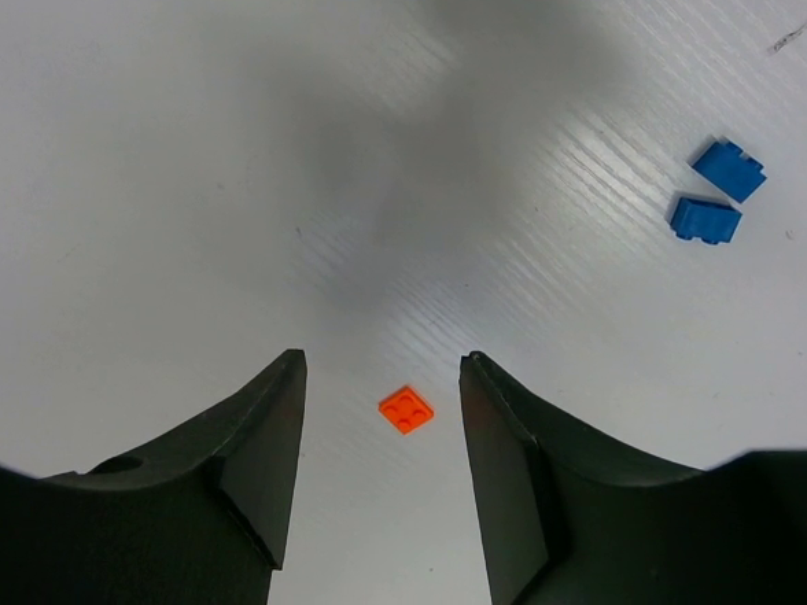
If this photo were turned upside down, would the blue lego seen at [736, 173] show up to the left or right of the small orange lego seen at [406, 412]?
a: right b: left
b

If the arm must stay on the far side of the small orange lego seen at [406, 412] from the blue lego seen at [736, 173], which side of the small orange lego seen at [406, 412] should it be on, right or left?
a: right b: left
b

